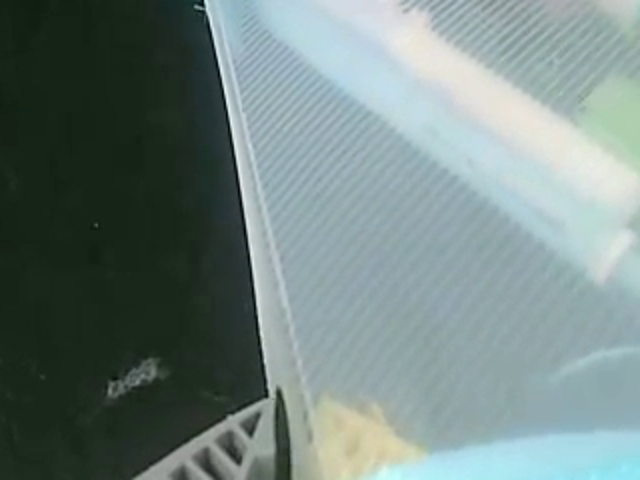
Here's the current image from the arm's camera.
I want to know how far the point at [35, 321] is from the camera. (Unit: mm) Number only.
260
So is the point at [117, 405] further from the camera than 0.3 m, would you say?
no
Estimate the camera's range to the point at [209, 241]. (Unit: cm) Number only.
25.4
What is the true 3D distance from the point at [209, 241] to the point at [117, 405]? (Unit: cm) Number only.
5.3
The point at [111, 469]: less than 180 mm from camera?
no
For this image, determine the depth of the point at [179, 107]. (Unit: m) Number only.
0.253
